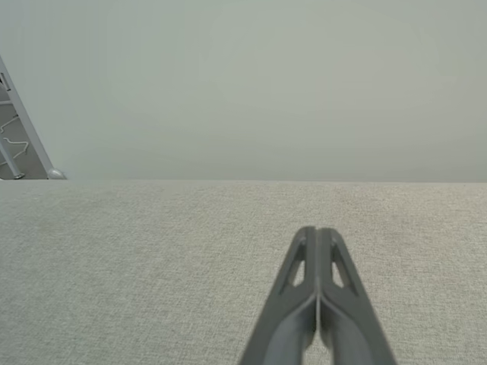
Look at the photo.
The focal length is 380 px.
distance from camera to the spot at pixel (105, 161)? 78.2 cm
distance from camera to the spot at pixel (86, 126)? 75.1 cm
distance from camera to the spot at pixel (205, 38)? 57.1 cm
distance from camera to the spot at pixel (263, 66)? 55.8 cm
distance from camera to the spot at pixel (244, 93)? 59.0 cm
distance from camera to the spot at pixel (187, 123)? 66.2 cm
